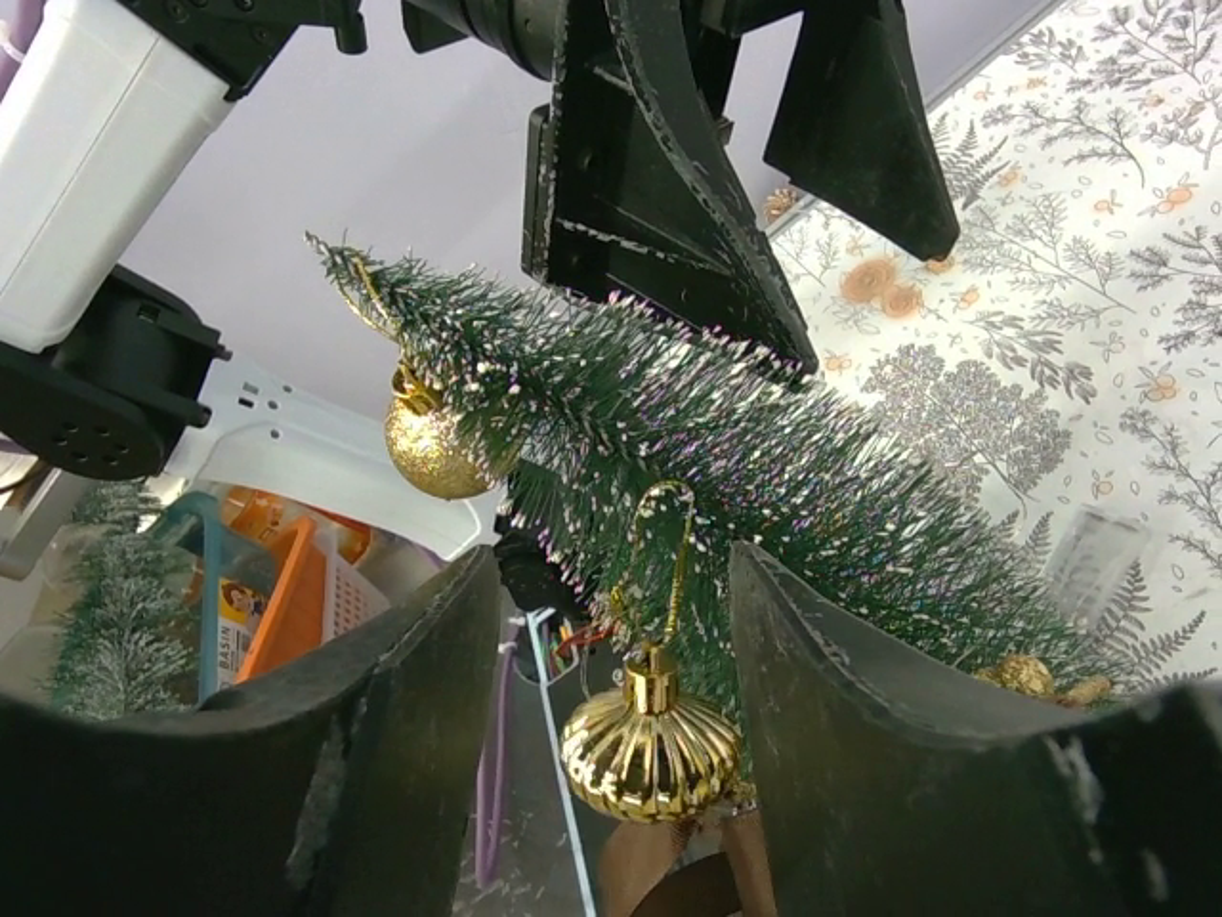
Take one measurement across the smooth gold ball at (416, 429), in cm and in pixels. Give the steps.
Physical size ~ 3.4 cm
Endpoints: (391, 389), (459, 498)
Apparent size = sqrt((459 - 391)**2 + (498 - 389)**2) = 128 px
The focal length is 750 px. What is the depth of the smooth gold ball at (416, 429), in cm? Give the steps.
Depth = focal length * physical size / apparent size = 750 * 3.4 / 128 = 19.9 cm
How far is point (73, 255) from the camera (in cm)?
30.4
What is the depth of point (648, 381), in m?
0.170
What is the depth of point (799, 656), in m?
0.093
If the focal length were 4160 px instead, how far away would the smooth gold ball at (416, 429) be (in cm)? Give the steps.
Depth = focal length * physical size / apparent size = 4160 * 3.4 / 128 = 110.5 cm
